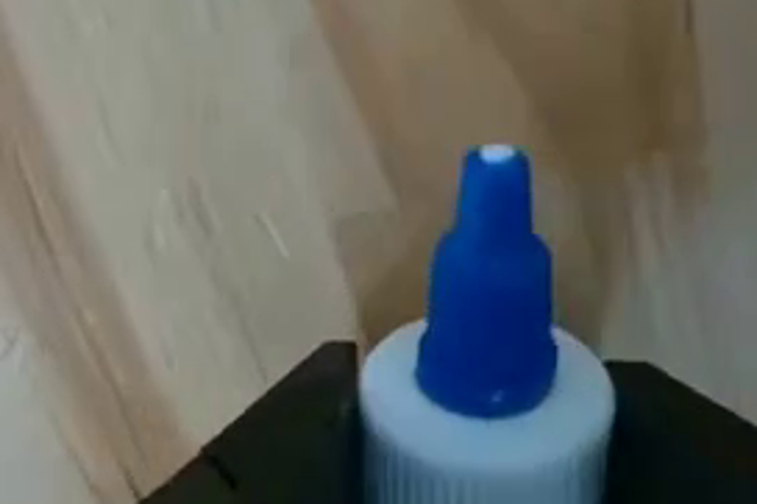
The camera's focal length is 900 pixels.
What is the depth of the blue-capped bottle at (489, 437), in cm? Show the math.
True size ≈ 2.4 cm
Endpoints: (365, 430), (607, 444)
Apparent size = √((607 − 365)² + (444 − 430)²) = 242 px
Depth = focal length × true size ÷ apparent size = 900 × 2.4 ÷ 242 = 8.9 cm
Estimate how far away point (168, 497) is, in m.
0.067
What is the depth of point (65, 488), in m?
0.123
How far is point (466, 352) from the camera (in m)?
0.086
